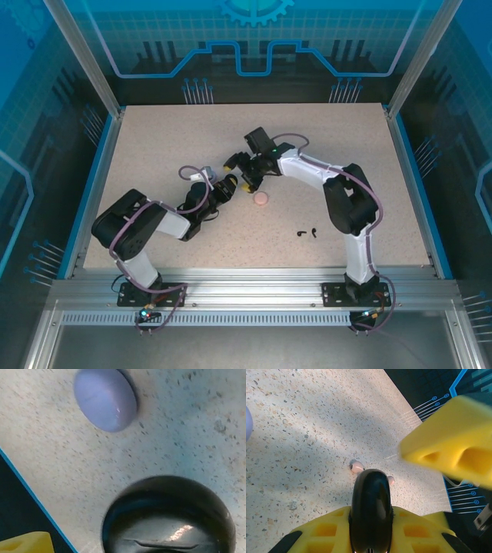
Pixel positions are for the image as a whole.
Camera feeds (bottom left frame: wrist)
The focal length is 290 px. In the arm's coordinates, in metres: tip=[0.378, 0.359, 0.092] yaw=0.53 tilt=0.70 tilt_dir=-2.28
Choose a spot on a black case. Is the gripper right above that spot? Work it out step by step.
Black case: at (167, 528)
Where the gripper would land: (166, 544)
Gap right in the image ≈ -0.001 m
Gap up in the image ≈ 0.005 m
Image right, in the arm's axes = (cos(yaw), sin(yaw)) = (cos(0.53), sin(0.53)) = (0.863, 0.506)
Image up, in the arm's axes = (-sin(yaw), cos(yaw)) = (-0.506, 0.863)
Move = gap right × image right + gap up × image up = -0.001 × (0.863, 0.506) + 0.005 × (-0.506, 0.863) = (-0.003, 0.004) m
Target = tip + move = (0.378, 0.359) + (-0.003, 0.004) = (0.375, 0.363) m
Distance to move = √((-0.003)² + 0.004²) = 0.005 m
Lined up (within 0.02 m)? 0.005 < 0.02, so yes
